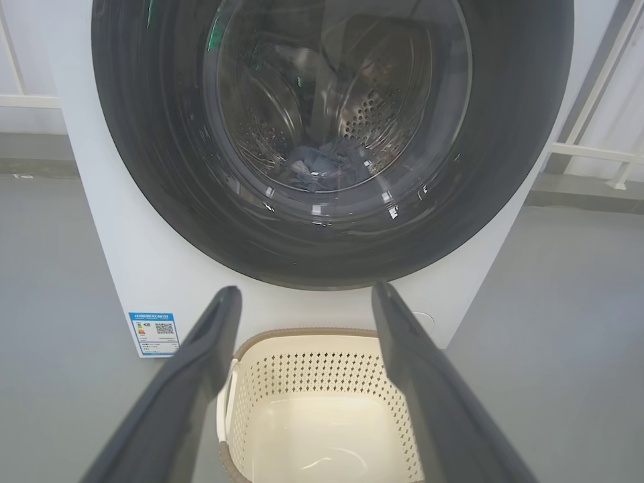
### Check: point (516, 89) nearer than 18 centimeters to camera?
no

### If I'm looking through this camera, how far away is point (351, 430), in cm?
51.9 centimeters

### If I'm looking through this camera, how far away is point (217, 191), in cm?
37.2 centimeters

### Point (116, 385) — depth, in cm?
52.5 centimeters

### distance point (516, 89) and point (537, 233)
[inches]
40.6 inches

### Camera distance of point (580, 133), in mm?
1413 millimeters

